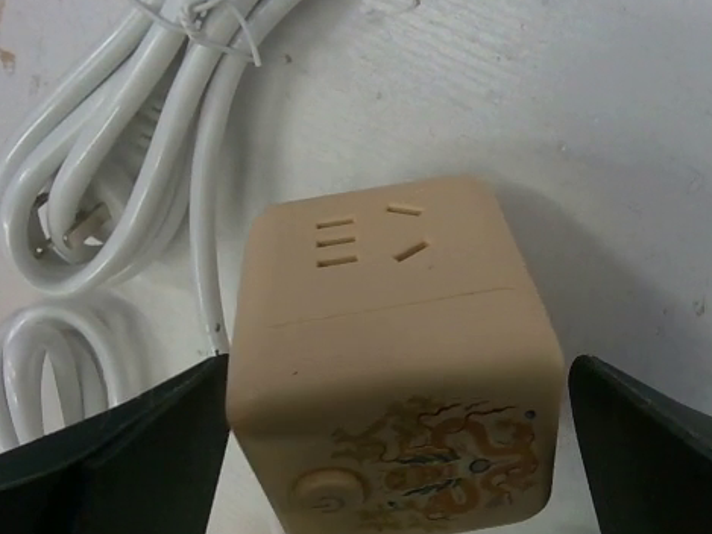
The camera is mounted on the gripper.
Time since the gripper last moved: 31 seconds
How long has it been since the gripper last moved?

31 seconds

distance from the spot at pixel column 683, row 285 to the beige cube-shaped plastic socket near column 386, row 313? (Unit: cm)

About 7.8 centimetres

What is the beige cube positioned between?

Two black gripper fingers

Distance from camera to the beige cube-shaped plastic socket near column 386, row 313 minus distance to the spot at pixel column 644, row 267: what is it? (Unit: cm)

About -3.1 centimetres

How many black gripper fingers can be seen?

There are two black gripper fingers.

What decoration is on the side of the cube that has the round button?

It has an ornate orange, dragon-like design with some dark details.

